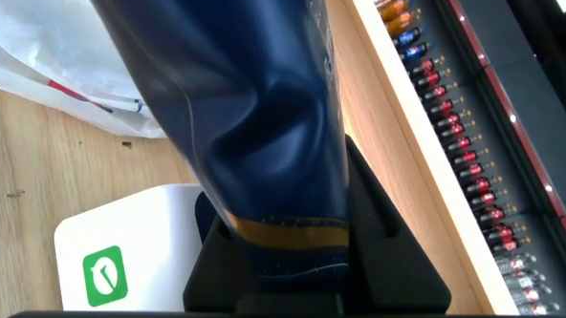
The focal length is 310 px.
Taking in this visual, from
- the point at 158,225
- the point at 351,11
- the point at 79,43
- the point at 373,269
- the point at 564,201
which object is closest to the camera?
the point at 373,269

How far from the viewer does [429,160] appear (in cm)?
30.8

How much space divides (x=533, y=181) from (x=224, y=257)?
2.167 meters

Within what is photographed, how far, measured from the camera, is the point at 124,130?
161 millimetres

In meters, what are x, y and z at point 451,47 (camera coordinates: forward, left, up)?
(1.896, -1.019, 0.677)

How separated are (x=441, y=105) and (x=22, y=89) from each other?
81.14 inches

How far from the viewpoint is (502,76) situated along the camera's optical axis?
1819mm

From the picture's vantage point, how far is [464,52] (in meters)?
1.878

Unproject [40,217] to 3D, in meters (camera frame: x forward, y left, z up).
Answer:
(0.122, 0.098, -0.024)

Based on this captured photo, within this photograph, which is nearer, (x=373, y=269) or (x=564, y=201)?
(x=373, y=269)

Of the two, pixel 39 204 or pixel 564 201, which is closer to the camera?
pixel 39 204

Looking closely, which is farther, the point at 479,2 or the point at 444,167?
the point at 479,2

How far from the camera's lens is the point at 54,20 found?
0.417ft

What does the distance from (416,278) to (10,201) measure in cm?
14.1

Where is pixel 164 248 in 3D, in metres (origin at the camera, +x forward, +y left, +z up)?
(0.109, 0.042, -0.032)

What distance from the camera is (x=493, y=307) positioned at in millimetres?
285

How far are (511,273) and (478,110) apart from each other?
0.930 m

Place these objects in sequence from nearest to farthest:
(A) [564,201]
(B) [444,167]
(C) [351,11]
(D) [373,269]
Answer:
(D) [373,269], (B) [444,167], (C) [351,11], (A) [564,201]

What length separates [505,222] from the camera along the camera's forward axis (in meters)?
1.770

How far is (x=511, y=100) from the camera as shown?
5.899 ft

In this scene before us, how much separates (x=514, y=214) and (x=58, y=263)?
7.122 ft

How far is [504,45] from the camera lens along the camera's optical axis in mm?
1849

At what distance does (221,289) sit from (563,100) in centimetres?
245.8
